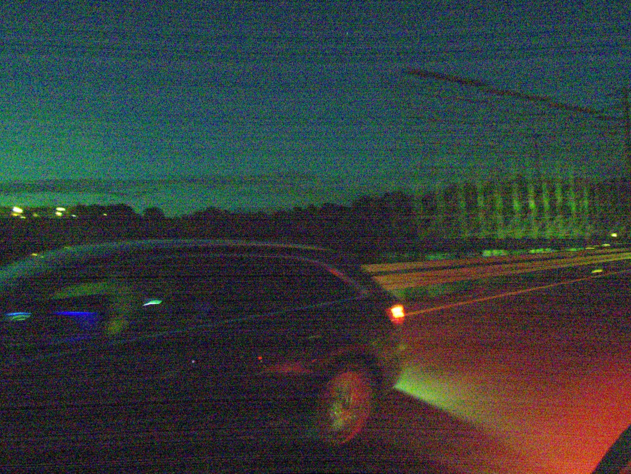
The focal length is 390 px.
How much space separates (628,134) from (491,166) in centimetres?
2946

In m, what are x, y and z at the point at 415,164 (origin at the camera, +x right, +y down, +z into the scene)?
(8.33, -5.81, 32.18)

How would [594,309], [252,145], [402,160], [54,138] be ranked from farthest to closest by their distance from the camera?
[402,160]
[594,309]
[54,138]
[252,145]

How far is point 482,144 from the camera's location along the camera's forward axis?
118 feet

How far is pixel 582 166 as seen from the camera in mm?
49314

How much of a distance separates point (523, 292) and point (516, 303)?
1.80 m

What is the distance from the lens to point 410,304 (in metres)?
28.3

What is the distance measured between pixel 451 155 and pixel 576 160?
60.0 ft

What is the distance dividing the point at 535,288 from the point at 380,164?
26600 mm

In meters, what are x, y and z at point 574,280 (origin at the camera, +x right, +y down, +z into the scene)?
(8.59, 1.37, 12.75)

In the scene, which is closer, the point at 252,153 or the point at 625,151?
the point at 252,153

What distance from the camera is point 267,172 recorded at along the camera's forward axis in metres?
2.54

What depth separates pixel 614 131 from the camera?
47.9 metres

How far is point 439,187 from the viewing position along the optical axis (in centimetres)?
3329

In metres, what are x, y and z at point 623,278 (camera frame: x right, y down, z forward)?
(10.63, 1.38, 13.21)

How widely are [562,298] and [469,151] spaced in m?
33.7

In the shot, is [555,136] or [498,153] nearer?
[498,153]

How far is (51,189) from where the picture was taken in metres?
4.89

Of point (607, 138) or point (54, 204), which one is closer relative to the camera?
point (54, 204)

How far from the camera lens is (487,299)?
29.1 ft

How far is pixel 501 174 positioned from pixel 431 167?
10.2 m

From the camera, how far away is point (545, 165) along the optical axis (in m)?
40.5

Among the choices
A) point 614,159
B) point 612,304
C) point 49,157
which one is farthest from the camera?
point 614,159
